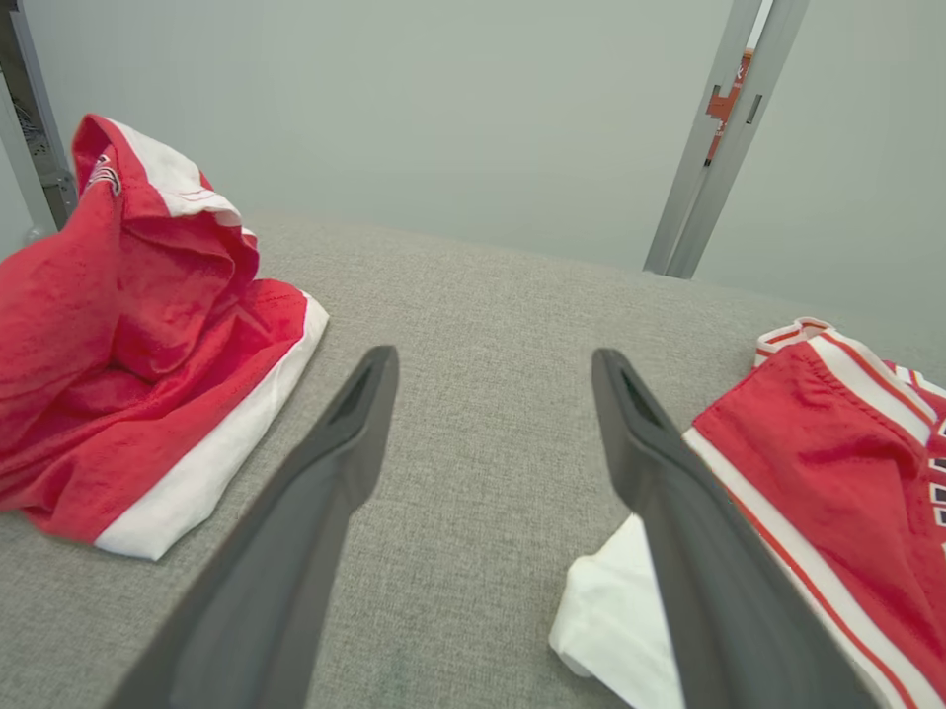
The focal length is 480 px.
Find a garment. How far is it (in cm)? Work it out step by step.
Position in the image: (82, 404)
Edge pixels: (2, 508), (230, 205)
Size in the image = sqrt((230 - 2)^2 + (508 - 205)^2) = 379 px
Actual size: about 14.9 cm
Distance = focal length * actual size / size in the image = 480 * 14.9 / 379 = 18.9 cm
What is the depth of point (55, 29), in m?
0.66
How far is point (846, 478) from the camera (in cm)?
19.1
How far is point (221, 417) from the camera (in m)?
0.20
